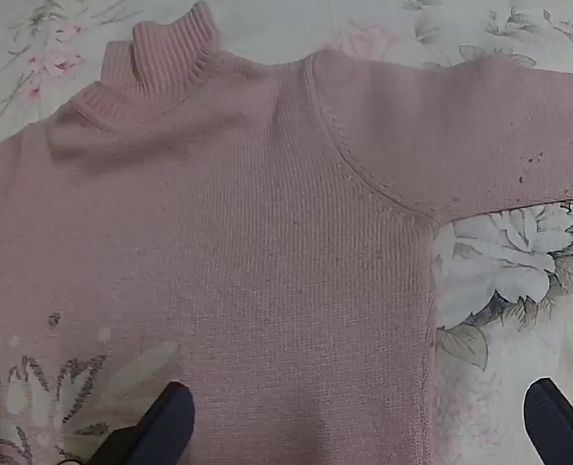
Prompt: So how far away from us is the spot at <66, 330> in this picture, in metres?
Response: Depth: 0.285 metres.

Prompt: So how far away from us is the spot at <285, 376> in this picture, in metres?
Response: Depth: 0.242 metres.

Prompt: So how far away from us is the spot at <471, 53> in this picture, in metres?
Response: Depth: 0.331 metres.

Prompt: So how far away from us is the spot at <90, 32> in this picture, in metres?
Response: Depth: 0.453 metres.

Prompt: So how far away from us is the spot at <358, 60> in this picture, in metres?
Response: Depth: 0.338 metres.

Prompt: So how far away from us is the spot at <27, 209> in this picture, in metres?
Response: Depth: 0.344 metres.

